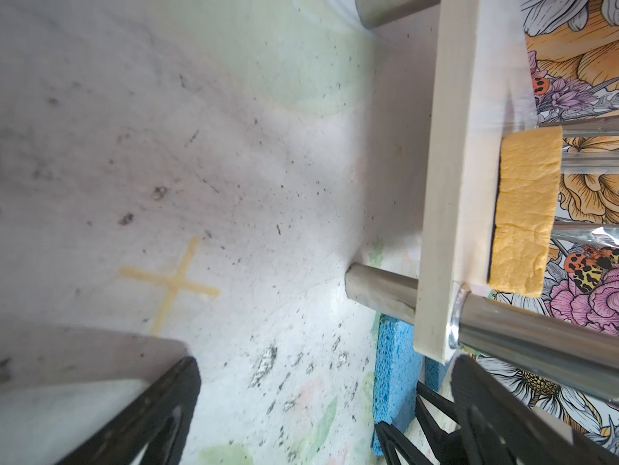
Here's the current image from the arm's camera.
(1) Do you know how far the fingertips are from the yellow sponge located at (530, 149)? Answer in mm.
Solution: 180
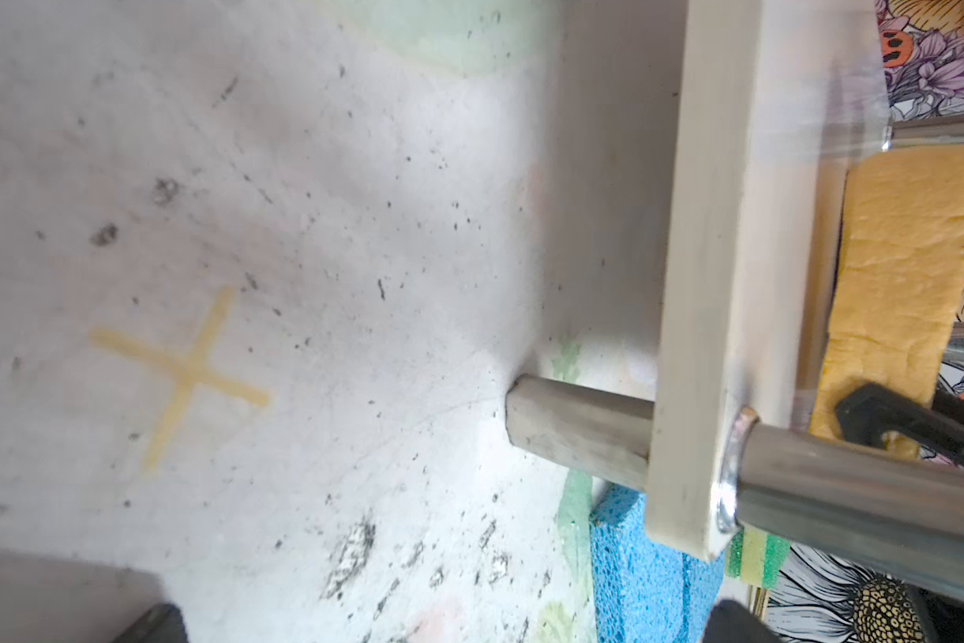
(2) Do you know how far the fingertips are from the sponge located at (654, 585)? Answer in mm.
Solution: 211
